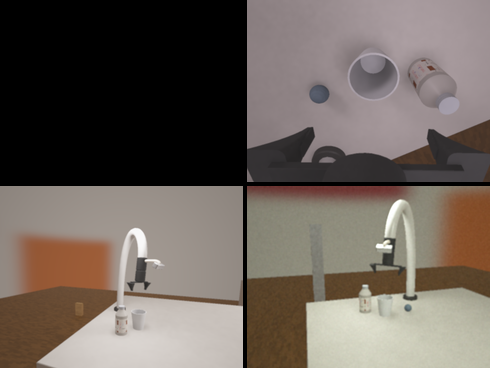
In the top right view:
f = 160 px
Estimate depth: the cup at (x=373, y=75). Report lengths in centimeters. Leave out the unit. 34.0
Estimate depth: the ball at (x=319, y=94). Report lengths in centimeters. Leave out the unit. 33.4
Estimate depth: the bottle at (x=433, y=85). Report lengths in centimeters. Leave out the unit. 24.3
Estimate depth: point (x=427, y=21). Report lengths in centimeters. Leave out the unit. 30.1
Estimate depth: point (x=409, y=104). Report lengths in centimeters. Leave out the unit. 38.6
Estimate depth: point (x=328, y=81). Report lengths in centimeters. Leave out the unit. 36.2
